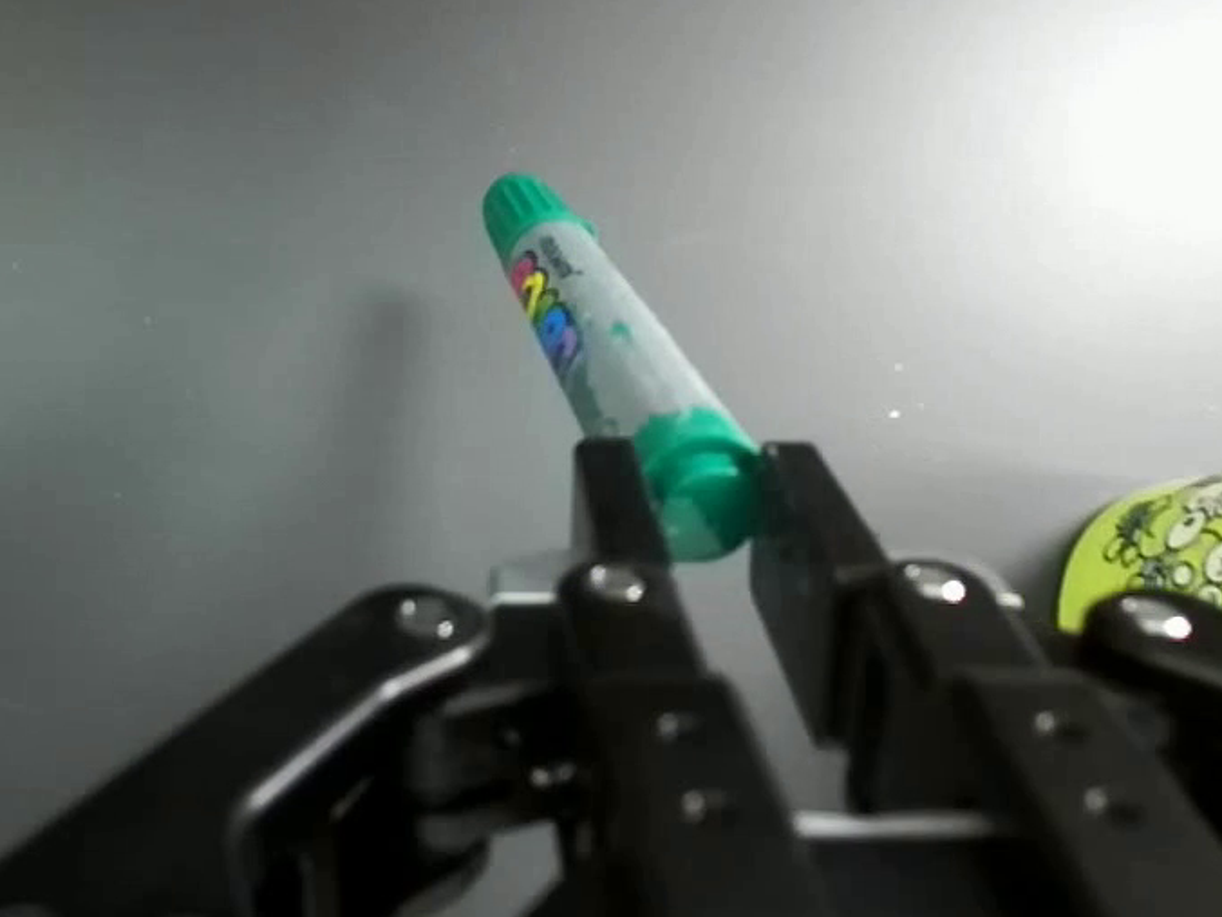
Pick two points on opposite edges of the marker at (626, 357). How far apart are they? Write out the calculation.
Physical span ≈ 1.9 cm
Endpoints: (568, 401), (665, 329)
Span in the image = √((665 − 568)² + (401 − 329)²) = 121 px
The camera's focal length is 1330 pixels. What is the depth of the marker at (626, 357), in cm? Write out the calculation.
Distance = focal length × physical span ÷ span in the image = 1330 × 1.9 ÷ 121 = 20.9 cm
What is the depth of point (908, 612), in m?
0.123
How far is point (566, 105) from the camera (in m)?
0.342
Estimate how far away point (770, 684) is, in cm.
32.0
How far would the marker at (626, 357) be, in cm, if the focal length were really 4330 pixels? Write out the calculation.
Distance = focal length × physical span ÷ span in the image = 4330 × 1.9 ÷ 121 = 68.0 cm
